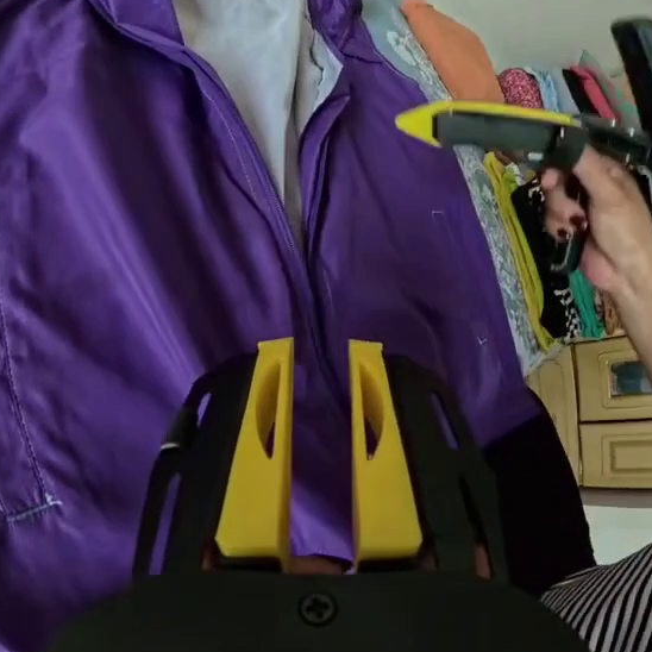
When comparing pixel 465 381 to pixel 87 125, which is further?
pixel 465 381

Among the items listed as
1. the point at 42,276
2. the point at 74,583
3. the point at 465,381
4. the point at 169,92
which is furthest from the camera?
the point at 465,381

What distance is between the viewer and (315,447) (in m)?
0.192

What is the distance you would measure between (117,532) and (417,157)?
422mm

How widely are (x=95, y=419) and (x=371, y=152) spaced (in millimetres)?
313

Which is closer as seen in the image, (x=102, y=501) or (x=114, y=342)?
(x=102, y=501)

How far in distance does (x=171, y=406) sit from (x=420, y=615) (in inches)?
5.67

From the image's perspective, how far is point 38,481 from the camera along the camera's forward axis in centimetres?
10.2

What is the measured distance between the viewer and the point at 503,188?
1.681ft

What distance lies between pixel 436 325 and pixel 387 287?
67 millimetres

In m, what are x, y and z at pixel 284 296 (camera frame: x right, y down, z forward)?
(-0.025, -0.018, 0.201)

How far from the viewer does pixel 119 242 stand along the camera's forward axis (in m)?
0.150

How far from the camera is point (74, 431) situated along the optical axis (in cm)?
11.9

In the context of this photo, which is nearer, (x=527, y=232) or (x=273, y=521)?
(x=273, y=521)

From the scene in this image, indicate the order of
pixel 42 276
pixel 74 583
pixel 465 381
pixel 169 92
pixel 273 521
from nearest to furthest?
pixel 273 521
pixel 74 583
pixel 42 276
pixel 169 92
pixel 465 381

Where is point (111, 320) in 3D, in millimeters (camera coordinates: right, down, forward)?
(-103, -4, 142)

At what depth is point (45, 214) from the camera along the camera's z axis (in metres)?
0.130

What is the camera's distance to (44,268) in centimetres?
12.6

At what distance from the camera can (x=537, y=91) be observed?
0.718 metres

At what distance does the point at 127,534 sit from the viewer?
0.117 metres

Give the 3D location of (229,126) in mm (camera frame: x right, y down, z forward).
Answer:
(-63, -134, 198)

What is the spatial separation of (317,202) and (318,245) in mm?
33

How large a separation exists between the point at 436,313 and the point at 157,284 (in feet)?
0.783
